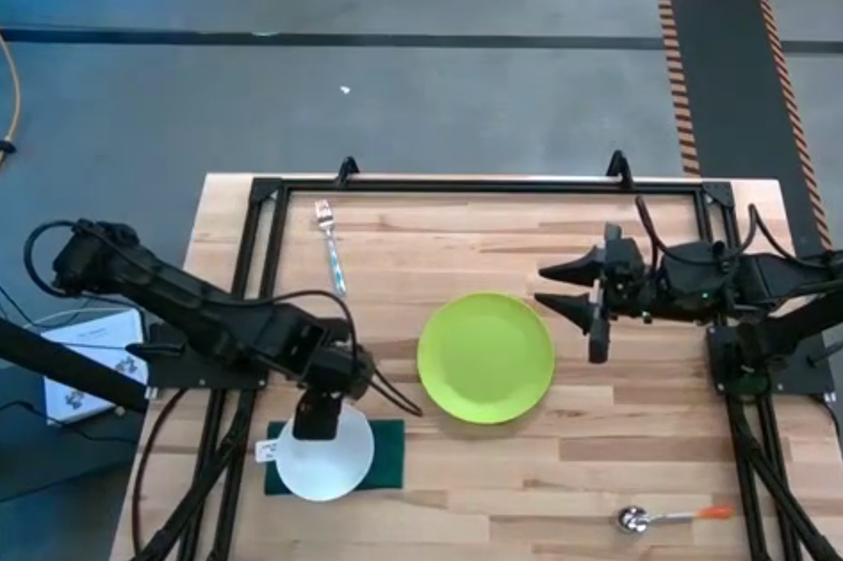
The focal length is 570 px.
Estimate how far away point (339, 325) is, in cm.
88.7
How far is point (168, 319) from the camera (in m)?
0.814
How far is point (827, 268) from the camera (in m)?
0.659
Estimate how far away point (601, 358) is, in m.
0.662
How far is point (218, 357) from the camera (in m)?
0.891
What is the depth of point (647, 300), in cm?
66.6
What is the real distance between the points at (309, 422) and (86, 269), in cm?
34.4
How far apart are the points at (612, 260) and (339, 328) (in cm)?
45.2
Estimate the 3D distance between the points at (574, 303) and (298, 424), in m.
0.435
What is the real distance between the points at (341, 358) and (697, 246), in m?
0.449
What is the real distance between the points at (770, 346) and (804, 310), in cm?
7.4
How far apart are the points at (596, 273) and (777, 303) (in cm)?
21.2
